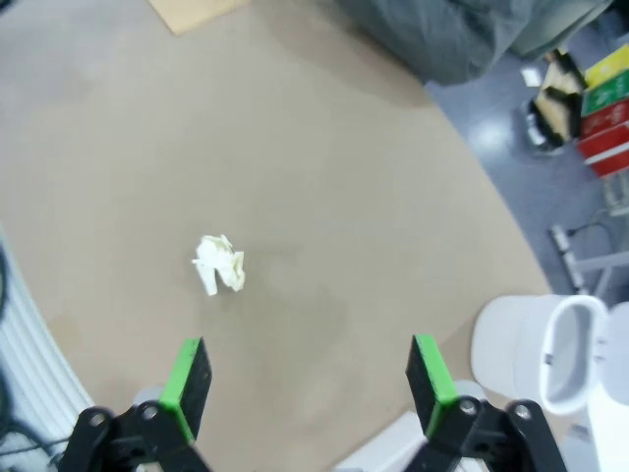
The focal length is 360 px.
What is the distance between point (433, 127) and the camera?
457 mm

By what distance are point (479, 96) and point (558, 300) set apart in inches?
62.13

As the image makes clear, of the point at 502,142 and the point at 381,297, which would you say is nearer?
the point at 381,297

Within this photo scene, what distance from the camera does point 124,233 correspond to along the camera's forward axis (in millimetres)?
371

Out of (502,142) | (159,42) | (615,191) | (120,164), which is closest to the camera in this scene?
(120,164)

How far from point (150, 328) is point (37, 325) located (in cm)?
30.1

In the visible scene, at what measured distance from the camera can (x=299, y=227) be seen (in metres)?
0.407

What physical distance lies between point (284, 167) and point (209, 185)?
0.294 ft

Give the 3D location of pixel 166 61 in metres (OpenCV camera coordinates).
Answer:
(-0.198, -0.243, 0.404)

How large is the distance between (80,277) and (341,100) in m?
0.392

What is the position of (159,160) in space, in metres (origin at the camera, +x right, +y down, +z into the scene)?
(-0.185, -0.099, 0.388)

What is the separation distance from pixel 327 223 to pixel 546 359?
0.289 metres

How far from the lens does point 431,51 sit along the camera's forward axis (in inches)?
14.83

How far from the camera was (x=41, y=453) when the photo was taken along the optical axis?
41.0 centimetres

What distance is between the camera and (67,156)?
1.205ft

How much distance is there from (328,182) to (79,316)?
340mm

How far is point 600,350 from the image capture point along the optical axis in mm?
315

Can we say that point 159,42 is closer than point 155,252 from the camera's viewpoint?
No

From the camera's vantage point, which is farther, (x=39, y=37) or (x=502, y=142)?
(x=502, y=142)

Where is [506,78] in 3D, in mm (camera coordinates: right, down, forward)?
(1050, -912, 1619)

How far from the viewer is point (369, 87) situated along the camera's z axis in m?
0.447

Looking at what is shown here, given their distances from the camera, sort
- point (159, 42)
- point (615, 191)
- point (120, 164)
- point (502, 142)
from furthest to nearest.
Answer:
1. point (615, 191)
2. point (502, 142)
3. point (159, 42)
4. point (120, 164)

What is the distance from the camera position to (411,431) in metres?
0.352
